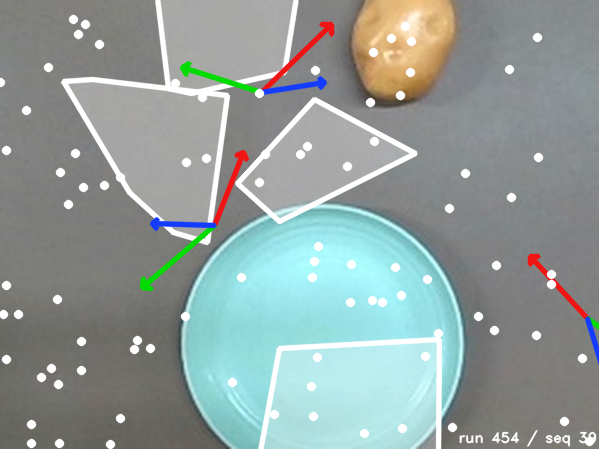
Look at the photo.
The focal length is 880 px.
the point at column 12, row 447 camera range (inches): 26.5
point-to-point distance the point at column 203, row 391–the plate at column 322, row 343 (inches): 3.6
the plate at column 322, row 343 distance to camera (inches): 24.8
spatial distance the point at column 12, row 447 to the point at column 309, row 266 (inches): 10.4
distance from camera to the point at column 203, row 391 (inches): 24.8
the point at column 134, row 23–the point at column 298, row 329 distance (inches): 9.8
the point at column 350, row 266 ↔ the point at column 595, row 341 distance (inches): 7.3
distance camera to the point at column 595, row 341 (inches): 24.2
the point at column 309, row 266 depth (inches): 24.8
